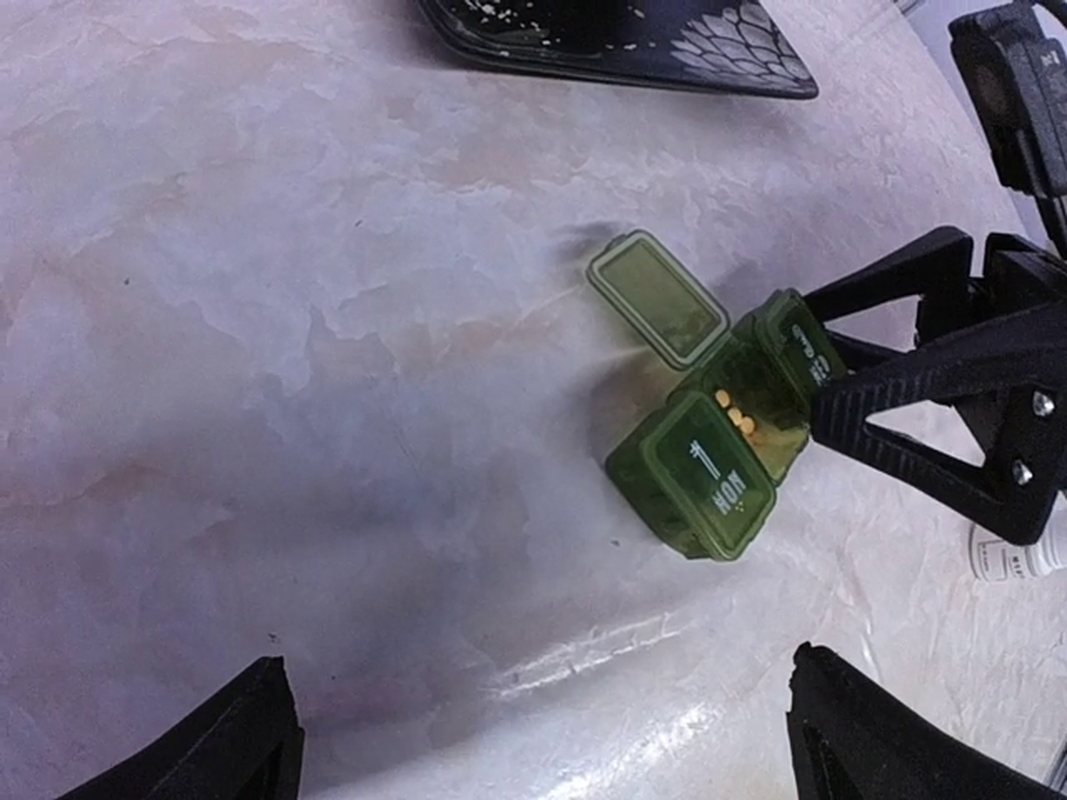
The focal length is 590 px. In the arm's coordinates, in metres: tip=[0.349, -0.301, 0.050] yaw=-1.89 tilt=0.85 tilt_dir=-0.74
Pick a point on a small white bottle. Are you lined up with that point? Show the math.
Small white bottle: pixel (997, 559)
Going straight down, the gripper lands at: (468, 663)
Offset right in the picture ≈ 0.256 m
Offset up in the picture ≈ 0.008 m
Picture right, in the arm's axes = (cos(yaw), sin(yaw)) = (cos(-1.89), sin(-1.89)) = (-0.314, -0.949)
Picture up, in the arm's axes = (-sin(yaw), cos(yaw)) = (0.949, -0.314)
Move = offset right × picture right + offset up × picture up = 0.256 × (-0.314, -0.949) + 0.008 × (0.949, -0.314) = (-0.073, -0.245) m
New position = tip + move = (0.349, -0.301) + (-0.073, -0.245) = (0.276, -0.546) m
Length of the move = √((-0.073)² + (-0.245)²) = 0.256 m
Lined up (within 0.02 m)? 0.256 ≥ 0.02, so no
